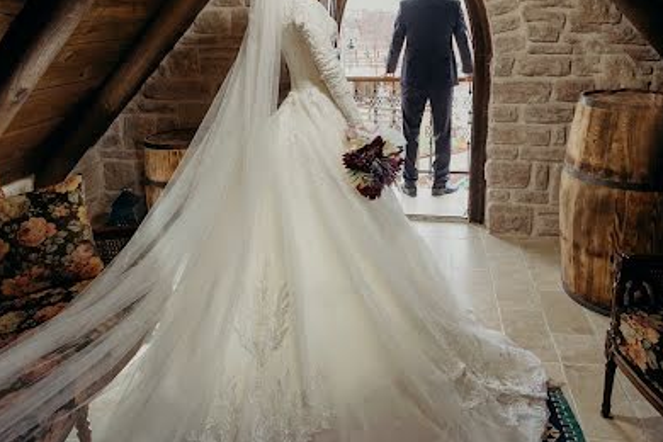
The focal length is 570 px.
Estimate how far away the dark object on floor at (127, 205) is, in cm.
385.4
